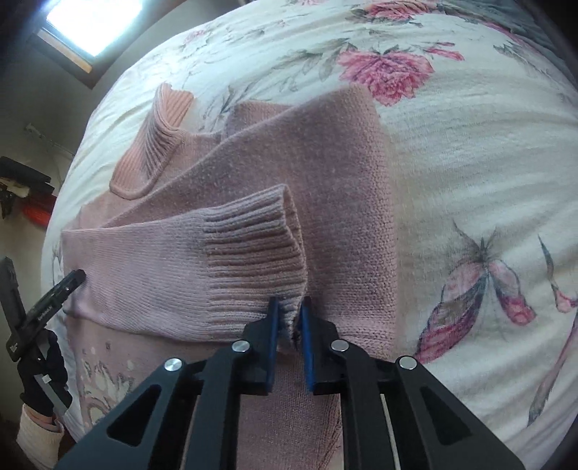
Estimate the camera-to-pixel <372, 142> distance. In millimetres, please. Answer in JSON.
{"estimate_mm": 96}

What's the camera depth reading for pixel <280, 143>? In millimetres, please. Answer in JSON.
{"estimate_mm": 115}

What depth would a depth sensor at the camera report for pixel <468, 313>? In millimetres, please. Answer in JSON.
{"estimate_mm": 81}

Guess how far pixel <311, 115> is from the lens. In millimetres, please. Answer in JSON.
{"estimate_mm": 105}

